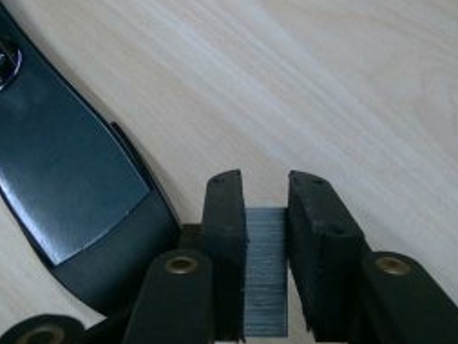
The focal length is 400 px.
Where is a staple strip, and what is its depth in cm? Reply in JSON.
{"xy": [265, 270], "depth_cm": 9.5}
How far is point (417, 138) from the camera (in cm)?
15.4
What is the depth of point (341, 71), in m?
0.16
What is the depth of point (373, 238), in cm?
14.5
